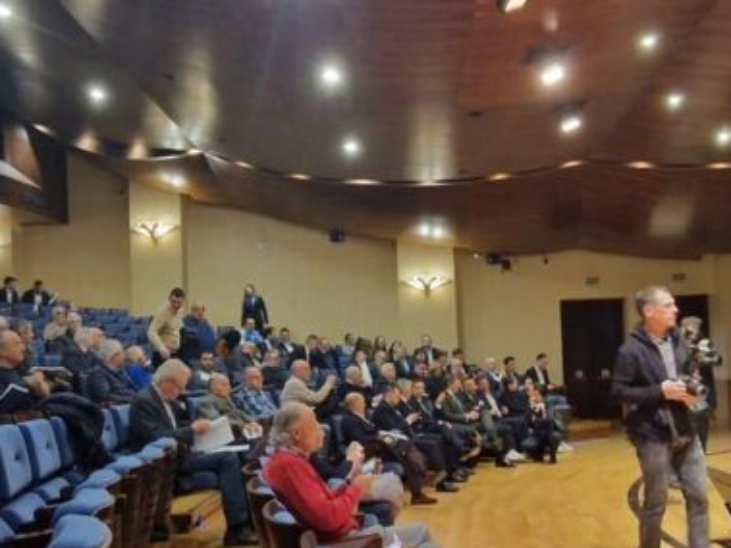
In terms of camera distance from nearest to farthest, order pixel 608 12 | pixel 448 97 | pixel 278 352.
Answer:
pixel 608 12, pixel 448 97, pixel 278 352

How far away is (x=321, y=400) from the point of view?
647cm

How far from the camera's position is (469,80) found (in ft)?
22.0

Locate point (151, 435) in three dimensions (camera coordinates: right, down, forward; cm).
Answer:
(-109, 82, 399)

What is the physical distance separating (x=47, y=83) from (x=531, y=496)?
760 cm

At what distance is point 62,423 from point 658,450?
250 centimetres

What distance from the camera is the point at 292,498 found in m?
2.26

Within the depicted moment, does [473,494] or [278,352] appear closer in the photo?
[473,494]

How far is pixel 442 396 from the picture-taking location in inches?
309

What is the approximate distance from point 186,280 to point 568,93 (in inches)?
302

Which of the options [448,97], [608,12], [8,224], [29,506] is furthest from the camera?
[8,224]

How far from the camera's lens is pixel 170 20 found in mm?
6024

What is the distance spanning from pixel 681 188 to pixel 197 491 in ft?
24.4

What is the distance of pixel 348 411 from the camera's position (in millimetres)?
5994

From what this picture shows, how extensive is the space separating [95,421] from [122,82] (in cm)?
629

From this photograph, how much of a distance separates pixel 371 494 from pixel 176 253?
33.5ft

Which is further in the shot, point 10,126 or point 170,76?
point 10,126

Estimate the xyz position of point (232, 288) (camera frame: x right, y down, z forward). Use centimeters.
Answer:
(-219, 25, 1306)

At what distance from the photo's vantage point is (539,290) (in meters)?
13.6

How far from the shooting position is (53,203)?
12746mm

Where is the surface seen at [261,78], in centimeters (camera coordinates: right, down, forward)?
(-89, -165, 692)

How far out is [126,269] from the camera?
13.1 metres

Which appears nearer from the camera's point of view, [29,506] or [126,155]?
[29,506]
